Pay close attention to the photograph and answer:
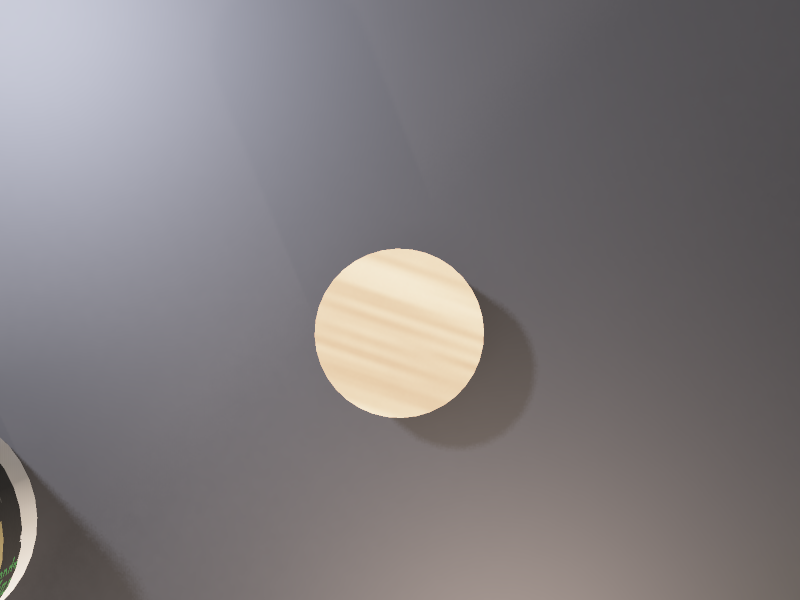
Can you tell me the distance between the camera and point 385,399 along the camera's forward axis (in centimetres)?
32.1

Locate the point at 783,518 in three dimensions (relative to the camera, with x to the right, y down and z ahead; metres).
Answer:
(0.101, 0.058, 0.362)

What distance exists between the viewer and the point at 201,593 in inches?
14.26

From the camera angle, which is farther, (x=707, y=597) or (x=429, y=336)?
(x=707, y=597)

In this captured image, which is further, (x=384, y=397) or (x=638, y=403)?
(x=638, y=403)

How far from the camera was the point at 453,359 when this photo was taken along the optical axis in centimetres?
32.1

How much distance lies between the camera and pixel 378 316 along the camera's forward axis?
0.32 metres

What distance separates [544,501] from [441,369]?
2.42 inches

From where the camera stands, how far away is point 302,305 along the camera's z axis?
0.36 m

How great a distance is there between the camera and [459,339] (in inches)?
12.65

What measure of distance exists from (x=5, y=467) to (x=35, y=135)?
0.09m

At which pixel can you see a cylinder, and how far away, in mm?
(399,333), 321 mm

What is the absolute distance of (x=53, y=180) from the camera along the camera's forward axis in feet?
1.18

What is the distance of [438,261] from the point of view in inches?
12.64

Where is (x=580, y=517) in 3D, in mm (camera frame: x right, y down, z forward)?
(48, 57, 362)

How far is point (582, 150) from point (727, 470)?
92mm
